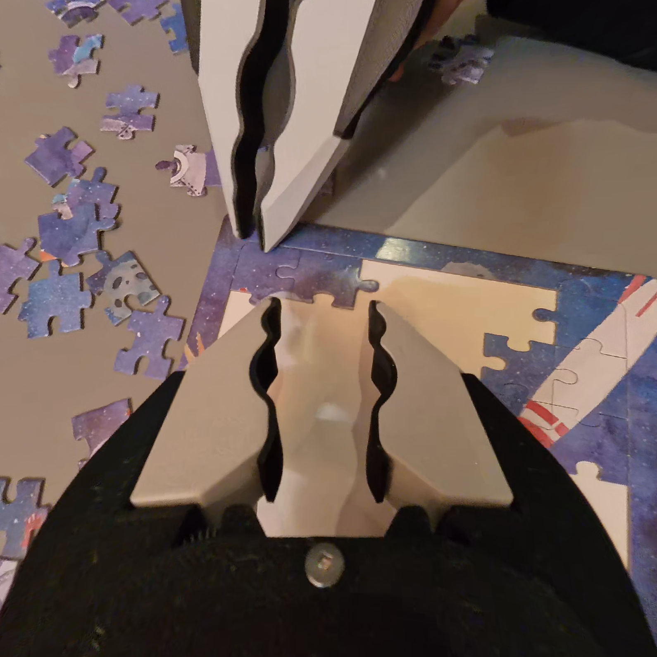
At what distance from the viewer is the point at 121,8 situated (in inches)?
8.87

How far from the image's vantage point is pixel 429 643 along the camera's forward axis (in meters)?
0.04

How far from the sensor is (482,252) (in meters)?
0.17

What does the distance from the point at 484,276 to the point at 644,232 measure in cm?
8.3

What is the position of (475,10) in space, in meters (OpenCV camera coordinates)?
(0.092, -0.198, 0.213)

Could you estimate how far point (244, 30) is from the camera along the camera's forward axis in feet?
0.40

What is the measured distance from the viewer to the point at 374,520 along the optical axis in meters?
0.14

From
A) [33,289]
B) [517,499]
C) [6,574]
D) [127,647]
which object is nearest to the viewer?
[127,647]

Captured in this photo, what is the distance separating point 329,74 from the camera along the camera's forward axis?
0.12 m

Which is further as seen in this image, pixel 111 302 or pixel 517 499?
pixel 111 302

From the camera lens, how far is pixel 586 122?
0.18 metres

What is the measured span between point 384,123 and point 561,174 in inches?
3.87

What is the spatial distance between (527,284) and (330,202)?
10.8 centimetres

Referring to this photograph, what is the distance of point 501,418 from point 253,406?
0.198 ft

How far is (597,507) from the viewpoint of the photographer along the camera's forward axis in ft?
0.44

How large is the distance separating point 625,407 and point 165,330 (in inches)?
8.47

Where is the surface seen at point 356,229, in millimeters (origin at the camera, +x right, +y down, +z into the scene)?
(15, -52, 175)

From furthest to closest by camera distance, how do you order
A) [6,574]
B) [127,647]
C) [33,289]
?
[33,289] → [6,574] → [127,647]

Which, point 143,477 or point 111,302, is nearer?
point 143,477

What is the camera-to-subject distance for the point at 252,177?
6.18 inches

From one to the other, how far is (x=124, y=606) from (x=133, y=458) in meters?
0.03

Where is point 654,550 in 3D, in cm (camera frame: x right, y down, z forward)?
(13.0, 8.8, 13.0)
